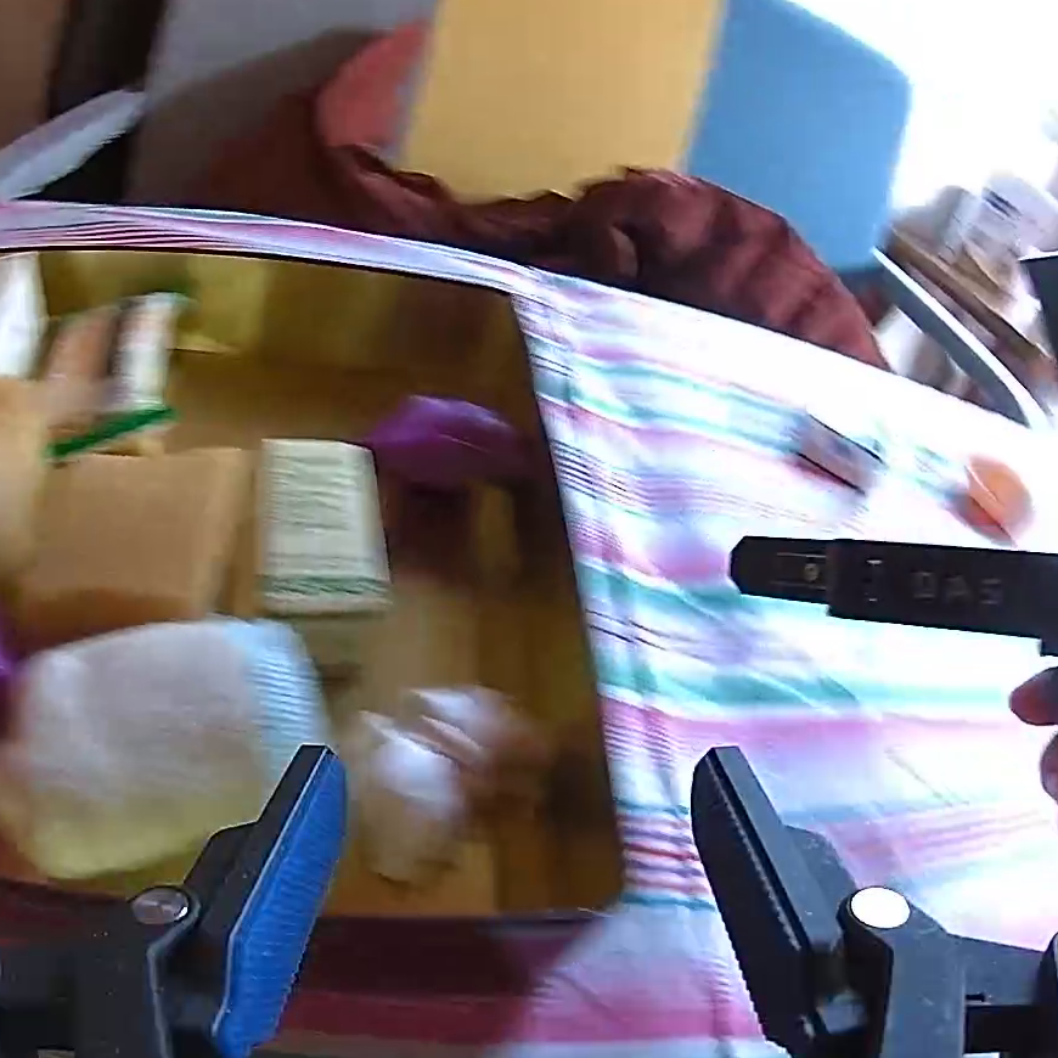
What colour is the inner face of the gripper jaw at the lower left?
The inner face of that jaw is blue.
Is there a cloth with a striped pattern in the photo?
Yes, a cloth with a striped pattern is visible.
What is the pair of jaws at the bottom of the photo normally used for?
Grasping and holding objects.
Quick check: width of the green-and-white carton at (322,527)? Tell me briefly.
Around 1.4 inches across.
